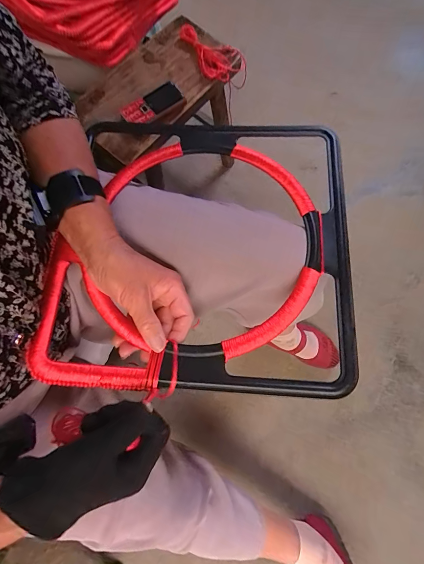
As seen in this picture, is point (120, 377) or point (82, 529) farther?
point (82, 529)

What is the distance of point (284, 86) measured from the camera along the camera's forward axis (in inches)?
55.28

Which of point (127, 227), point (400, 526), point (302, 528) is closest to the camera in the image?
point (127, 227)

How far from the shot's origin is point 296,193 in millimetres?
363

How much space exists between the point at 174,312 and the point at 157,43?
0.651 metres

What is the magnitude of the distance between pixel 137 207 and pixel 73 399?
0.832 feet

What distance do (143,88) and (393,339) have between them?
2.901ft

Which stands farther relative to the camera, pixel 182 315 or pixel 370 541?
pixel 370 541

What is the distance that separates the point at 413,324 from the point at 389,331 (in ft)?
0.245

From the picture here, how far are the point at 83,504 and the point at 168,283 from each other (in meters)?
0.203

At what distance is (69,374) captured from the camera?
31.0cm

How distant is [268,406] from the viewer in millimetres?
785

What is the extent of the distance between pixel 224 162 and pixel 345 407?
778 millimetres

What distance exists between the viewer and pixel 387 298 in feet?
2.886

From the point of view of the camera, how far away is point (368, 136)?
1.107 m

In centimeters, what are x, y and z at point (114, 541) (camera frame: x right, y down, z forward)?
(-13.4, 35.8, 41.8)

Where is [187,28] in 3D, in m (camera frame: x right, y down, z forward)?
(-0.053, -0.550, 0.657)

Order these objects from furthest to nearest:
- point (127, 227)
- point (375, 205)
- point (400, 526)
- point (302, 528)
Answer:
point (375, 205), point (400, 526), point (302, 528), point (127, 227)

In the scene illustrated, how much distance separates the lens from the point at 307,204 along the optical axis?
0.358 m

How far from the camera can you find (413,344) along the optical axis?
33.24 inches

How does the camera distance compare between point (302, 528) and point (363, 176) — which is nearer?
point (302, 528)

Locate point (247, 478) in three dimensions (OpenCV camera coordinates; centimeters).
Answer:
(8.5, 47.8, 73.9)

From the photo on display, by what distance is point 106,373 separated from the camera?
0.310 m
